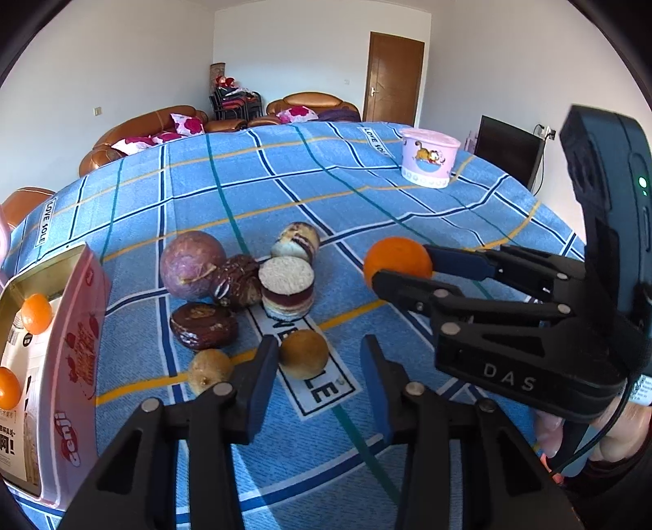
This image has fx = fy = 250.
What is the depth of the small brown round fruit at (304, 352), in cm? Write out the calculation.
Real size ≈ 2.6 cm
Opposite edges: (304, 329), (304, 379)
Size in the image = 379 - 329 = 50 px
Distance from the camera = focal length × real size / size in the image = 250 × 2.6 / 50 = 13.0 cm
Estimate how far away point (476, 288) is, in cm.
18.1
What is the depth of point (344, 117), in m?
2.866
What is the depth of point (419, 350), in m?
0.143
